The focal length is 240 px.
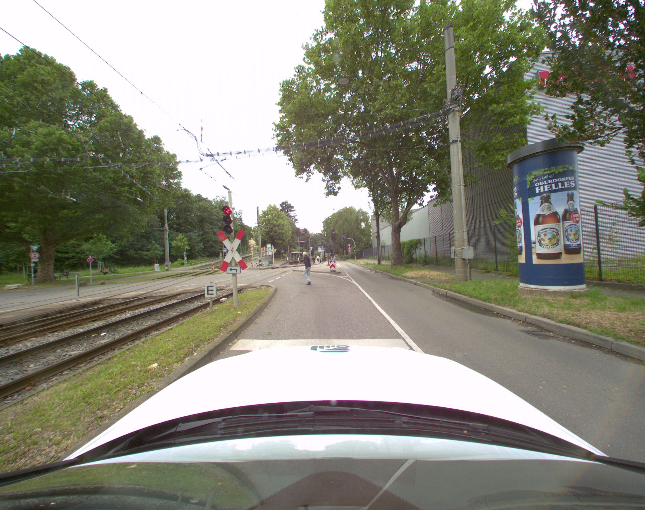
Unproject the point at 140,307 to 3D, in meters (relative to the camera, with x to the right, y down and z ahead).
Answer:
(-7.51, 2.12, 9.71)

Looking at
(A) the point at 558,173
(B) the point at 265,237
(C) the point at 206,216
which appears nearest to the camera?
(A) the point at 558,173

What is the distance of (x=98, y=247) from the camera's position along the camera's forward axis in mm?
39427

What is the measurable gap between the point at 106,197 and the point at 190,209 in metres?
39.8

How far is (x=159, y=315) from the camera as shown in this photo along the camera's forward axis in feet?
26.1

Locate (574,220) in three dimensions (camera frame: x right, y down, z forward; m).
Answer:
(6.46, -0.85, 6.31)

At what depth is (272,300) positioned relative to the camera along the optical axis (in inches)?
330

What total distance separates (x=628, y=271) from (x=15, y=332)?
723 inches

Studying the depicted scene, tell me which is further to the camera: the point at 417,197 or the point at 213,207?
the point at 213,207

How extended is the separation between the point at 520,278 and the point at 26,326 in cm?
1483

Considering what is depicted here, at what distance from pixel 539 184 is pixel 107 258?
210ft

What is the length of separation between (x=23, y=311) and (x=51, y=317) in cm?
303

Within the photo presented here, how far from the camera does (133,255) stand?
49894 millimetres

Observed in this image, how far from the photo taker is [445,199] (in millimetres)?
15128

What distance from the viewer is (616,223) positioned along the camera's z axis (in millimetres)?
13985

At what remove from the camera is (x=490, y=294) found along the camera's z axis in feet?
24.0

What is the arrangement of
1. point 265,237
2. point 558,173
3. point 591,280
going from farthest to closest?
point 265,237 > point 591,280 > point 558,173

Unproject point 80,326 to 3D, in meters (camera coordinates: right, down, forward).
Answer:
(-7.23, 2.12, 7.08)

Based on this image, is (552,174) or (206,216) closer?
(552,174)

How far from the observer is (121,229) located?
28.2m

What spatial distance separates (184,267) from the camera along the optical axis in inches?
1675

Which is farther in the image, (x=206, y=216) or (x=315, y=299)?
(x=206, y=216)

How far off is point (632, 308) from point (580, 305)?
736 mm
